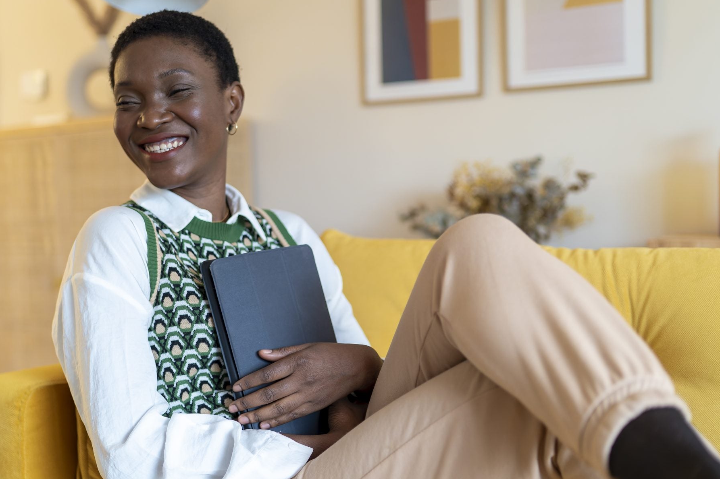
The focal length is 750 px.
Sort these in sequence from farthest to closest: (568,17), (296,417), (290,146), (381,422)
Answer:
(290,146) > (568,17) > (296,417) > (381,422)

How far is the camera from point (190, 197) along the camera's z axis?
1.34 metres

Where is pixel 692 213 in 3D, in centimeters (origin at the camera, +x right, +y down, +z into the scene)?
(94, -7, 219)

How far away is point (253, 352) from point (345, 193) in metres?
1.54

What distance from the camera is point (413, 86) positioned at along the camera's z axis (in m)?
2.50

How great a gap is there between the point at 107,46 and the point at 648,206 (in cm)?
216

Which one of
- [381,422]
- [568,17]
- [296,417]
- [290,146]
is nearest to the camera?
[381,422]

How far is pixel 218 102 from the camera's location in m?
1.34

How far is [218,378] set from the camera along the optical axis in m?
1.18

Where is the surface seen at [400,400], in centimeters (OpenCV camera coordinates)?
(5, 21, 98)

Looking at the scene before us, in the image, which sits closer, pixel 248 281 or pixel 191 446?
pixel 191 446

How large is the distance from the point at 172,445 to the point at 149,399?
0.08 metres

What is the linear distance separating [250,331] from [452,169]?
143 centimetres

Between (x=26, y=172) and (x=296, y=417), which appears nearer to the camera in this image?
(x=296, y=417)

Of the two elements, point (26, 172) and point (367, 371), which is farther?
point (26, 172)

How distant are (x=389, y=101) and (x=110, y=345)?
171 centimetres

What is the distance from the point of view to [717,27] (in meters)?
2.12

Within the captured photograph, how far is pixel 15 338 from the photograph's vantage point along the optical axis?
2.98m

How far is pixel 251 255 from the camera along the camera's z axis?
3.98ft

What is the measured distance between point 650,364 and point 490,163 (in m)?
1.68

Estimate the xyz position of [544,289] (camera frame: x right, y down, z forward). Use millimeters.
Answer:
(201, 55, 839)

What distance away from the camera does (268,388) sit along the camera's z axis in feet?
3.73

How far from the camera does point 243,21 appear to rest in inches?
111
